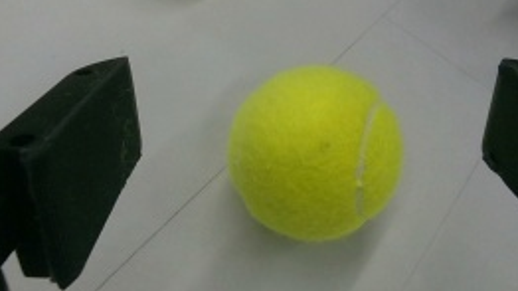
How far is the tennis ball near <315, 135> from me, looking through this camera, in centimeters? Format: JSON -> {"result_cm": 13.9}
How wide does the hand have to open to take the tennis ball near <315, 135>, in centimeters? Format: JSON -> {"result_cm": 6.1}
